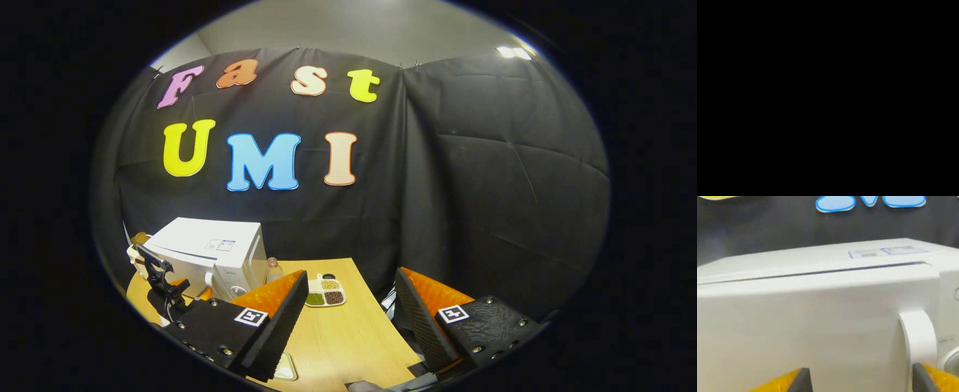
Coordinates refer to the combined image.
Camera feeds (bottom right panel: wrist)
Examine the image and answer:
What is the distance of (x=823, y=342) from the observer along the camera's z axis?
178 mm

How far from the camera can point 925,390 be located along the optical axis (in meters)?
0.11

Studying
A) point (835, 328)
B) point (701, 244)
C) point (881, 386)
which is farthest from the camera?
point (701, 244)

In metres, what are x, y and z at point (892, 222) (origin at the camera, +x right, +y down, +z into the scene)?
(0.198, -0.254, 0.618)

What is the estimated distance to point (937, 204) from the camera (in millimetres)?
606

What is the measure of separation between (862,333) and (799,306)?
0.06 m

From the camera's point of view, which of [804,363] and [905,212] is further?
[905,212]

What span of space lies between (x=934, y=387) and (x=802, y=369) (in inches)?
3.63

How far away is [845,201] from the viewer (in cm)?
59.4

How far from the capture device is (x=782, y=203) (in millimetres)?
579

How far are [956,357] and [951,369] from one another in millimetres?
18

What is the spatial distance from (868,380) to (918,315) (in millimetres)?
88

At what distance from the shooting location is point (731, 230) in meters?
0.58

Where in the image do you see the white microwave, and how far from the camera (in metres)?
(831, 297), 0.165 metres

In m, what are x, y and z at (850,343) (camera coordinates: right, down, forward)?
(0.018, 0.048, 0.178)

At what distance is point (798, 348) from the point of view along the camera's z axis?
0.597ft

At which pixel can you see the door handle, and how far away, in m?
(917, 351), 0.145 m

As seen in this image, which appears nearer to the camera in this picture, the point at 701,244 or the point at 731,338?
the point at 731,338

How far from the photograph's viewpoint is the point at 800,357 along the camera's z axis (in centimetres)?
18.5
